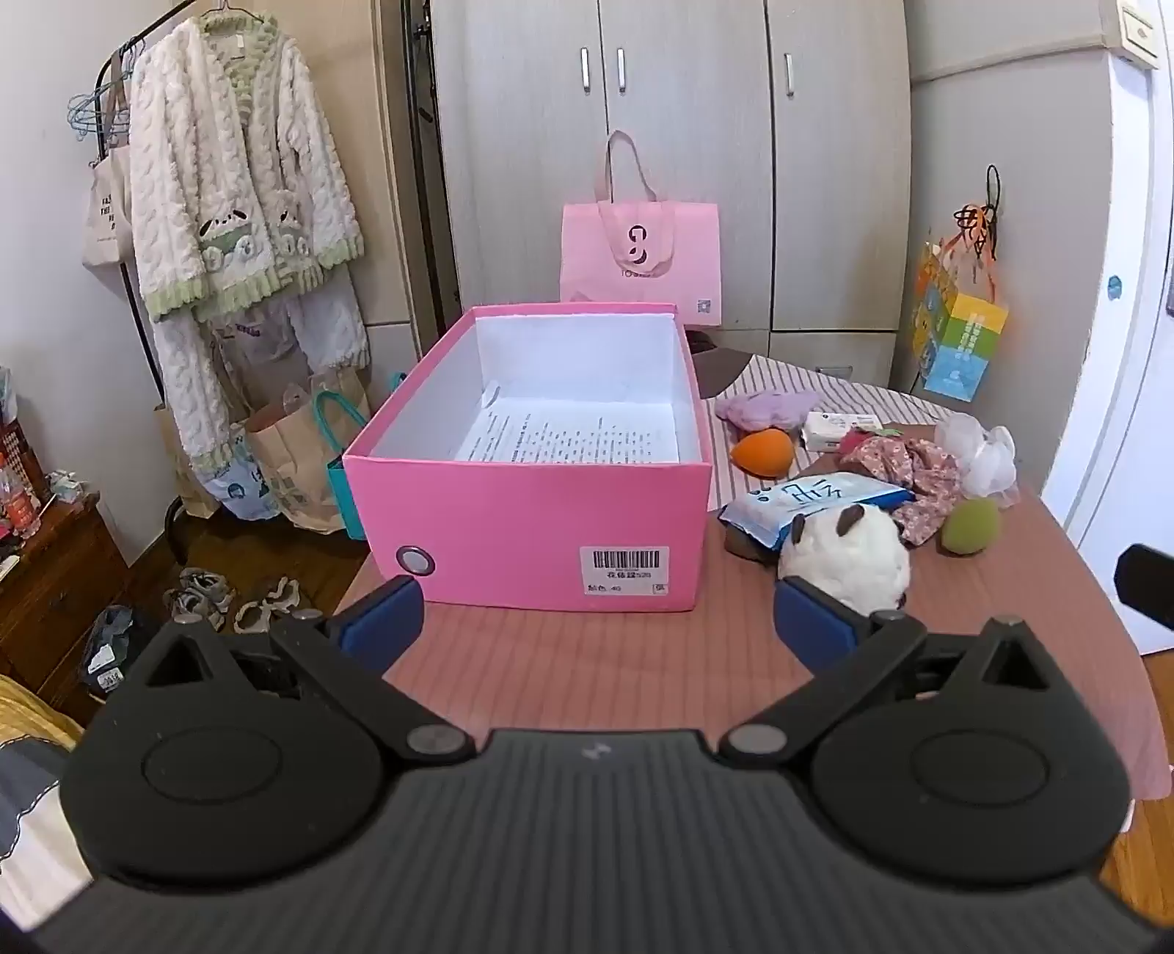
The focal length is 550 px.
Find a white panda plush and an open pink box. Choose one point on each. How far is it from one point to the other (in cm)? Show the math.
White panda plush: at (844, 558), depth ≈ 27.9 cm
Open pink box: at (529, 507), depth ≈ 28.8 cm
Offset in the image plane ≈ 17.7 cm
Depth offset = 28.8 − 27.9 = 0.9 cm
Straight-line distance = √(offset in the image plane² + depth offset²) = √(17.7² + 0.9²) = 17.7 cm
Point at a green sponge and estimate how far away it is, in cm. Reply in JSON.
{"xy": [971, 525], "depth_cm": 33.4}
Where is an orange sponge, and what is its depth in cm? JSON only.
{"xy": [764, 452], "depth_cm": 43.4}
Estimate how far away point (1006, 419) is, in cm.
75.0
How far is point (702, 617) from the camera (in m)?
0.324
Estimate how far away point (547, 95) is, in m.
0.950
